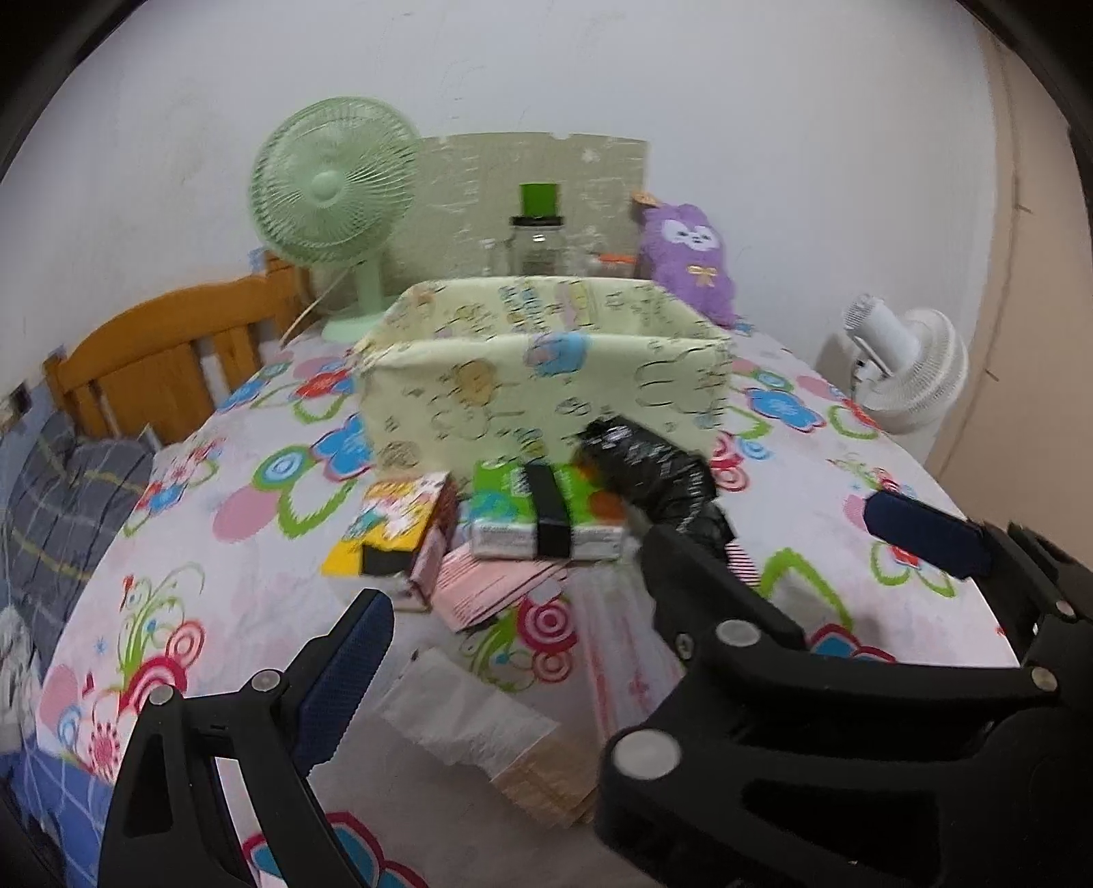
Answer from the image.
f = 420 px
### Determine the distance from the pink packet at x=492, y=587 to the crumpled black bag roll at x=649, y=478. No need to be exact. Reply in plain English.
The crumpled black bag roll at x=649, y=478 lies at a distance from the pink packet at x=492, y=587 of about 86mm.

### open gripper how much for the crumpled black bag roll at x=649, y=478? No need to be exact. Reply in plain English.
The crumpled black bag roll at x=649, y=478 is roughly 37mm across.

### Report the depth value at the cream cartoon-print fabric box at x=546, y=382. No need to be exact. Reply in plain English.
The camera is separated from the cream cartoon-print fabric box at x=546, y=382 by 197mm.

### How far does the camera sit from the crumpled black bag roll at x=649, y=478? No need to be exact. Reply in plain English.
From where the picture was taken, the crumpled black bag roll at x=649, y=478 is about 186mm away.

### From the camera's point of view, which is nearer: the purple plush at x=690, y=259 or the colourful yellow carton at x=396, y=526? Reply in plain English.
In the comparison between the purple plush at x=690, y=259 and the colourful yellow carton at x=396, y=526, the closer to the camera is the colourful yellow carton.

